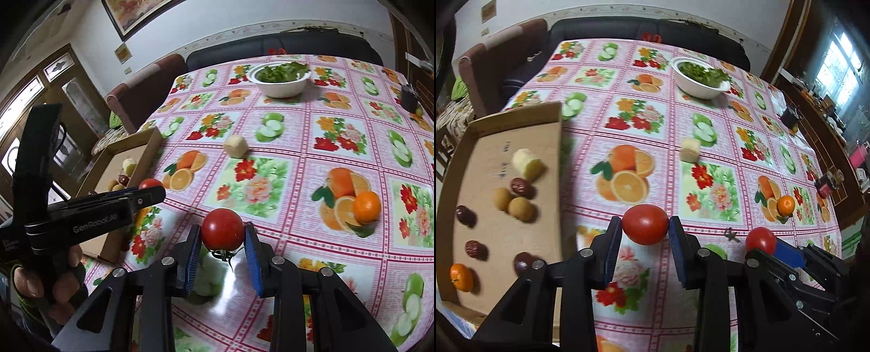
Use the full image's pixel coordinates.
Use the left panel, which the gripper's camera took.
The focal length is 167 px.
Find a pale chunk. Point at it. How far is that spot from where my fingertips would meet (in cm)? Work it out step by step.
Where the fingertips would meet: pixel (222, 231), depth: about 12.9 cm
Pale chunk: pixel (235, 146), depth: about 23.1 cm
Forward = object depth - fingertip depth = 23.1 - 12.9 = 10.2 cm
Right of the fingertips: about 1.9 cm
Down from the fingertips: about -9.3 cm
Distance = sqrt(forward^2 + right^2 + down^2) = sqrt(10.2^2 + 1.9^2 + (-9.3)^2) = 13.9 cm
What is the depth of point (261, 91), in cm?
36.7
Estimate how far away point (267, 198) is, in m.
0.194
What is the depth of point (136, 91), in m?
1.143
